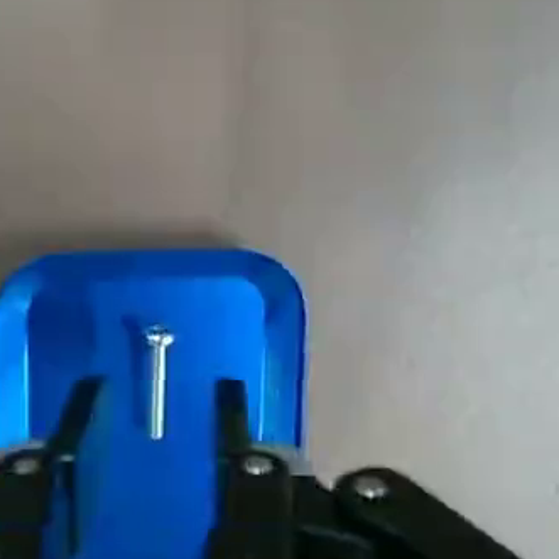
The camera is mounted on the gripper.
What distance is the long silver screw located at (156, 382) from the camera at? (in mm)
176 millimeters
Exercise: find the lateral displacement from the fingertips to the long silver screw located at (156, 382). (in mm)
left by 3 millimeters
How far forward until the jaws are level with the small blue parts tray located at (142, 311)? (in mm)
22 millimeters
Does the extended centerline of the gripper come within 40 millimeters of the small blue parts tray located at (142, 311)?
yes
